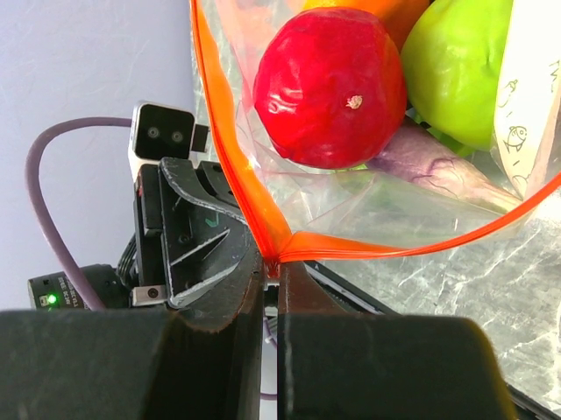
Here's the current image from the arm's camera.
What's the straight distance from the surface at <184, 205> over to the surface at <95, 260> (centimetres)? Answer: Somewhere around 52.3 cm.
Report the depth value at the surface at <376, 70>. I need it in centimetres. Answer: Estimated at 14.9 cm.
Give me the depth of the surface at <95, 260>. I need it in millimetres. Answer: I'd estimate 633 mm.
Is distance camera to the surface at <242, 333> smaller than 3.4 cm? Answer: no
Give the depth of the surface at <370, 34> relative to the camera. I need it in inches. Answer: Looks like 5.9 in.
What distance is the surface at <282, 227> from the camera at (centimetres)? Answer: It's roughly 14.3 cm from the lens.
